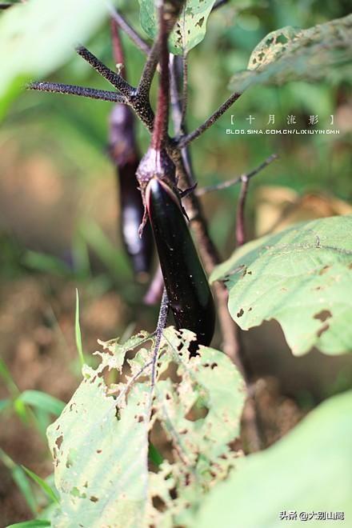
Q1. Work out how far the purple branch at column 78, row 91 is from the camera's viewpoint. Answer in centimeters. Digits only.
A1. 67.0

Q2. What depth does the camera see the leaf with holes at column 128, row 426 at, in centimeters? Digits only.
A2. 65.2

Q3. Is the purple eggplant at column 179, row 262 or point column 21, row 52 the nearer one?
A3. point column 21, row 52

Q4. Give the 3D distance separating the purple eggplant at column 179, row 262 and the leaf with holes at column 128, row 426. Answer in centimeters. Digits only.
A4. 13.2

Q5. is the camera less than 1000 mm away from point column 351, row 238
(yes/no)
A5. Yes

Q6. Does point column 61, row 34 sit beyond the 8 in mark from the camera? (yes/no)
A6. Yes

